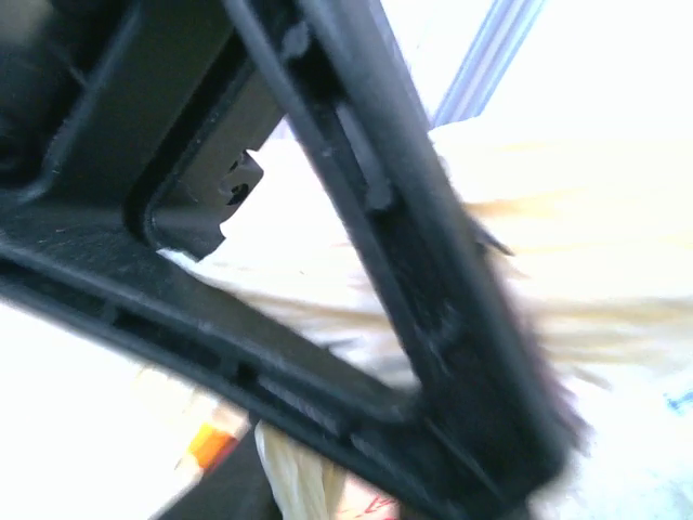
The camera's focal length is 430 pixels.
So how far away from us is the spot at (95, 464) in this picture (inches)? around 11.5 in
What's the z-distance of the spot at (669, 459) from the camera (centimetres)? around 44.9 cm
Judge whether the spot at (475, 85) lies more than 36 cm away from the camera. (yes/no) yes
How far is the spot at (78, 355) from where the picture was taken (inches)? around 13.2 in
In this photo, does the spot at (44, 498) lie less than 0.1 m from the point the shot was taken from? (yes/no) no
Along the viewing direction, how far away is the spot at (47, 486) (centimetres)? around 27.6 cm
